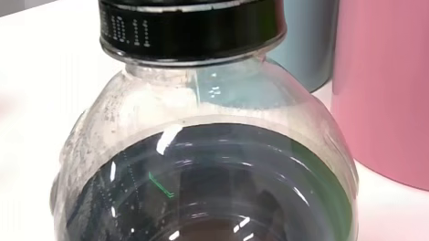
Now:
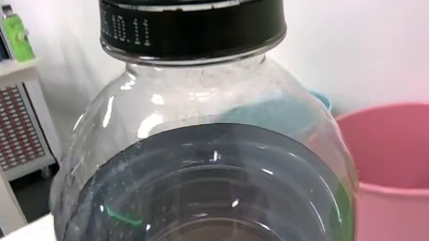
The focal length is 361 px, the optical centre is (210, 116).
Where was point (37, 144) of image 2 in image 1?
out of view
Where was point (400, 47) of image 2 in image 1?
out of view
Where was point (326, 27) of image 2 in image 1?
out of view
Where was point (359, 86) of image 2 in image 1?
out of view
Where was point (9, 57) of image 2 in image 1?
out of view
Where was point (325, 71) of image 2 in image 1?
out of view
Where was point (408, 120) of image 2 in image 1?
out of view
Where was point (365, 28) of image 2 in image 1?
out of view
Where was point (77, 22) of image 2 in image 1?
out of view
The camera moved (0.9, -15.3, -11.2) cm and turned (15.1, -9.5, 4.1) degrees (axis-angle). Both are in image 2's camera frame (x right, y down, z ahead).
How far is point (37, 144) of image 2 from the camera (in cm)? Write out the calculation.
Match in image 1: out of view, so can't triangulate
Depth by eye ≈ 300.6 cm
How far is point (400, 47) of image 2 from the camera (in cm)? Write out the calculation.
Match in image 1: out of view, so can't triangulate
Depth by eye ≈ 36.6 cm
